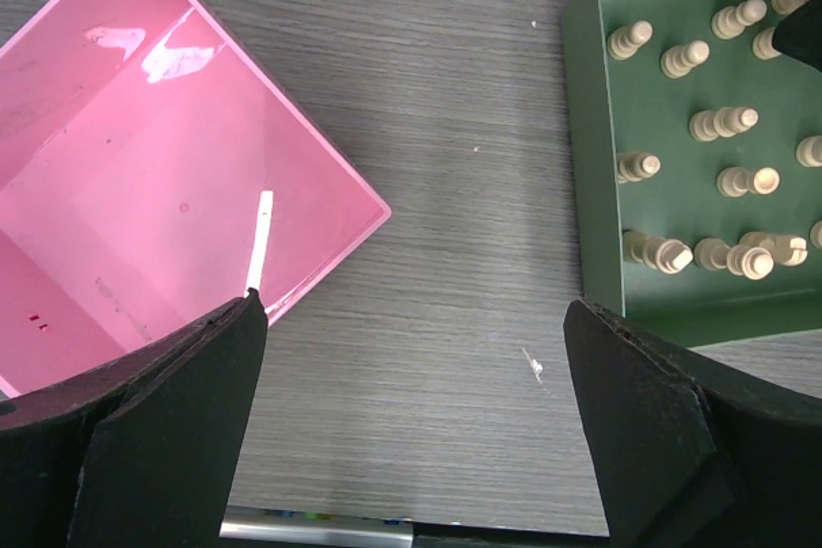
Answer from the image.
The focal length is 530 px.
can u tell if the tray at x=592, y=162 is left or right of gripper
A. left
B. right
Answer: B.
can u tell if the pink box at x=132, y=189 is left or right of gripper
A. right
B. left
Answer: B.
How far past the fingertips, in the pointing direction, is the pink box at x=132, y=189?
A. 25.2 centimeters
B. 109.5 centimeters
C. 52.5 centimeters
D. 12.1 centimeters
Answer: D.
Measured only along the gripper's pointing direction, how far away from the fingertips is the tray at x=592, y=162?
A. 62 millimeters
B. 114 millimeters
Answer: B.
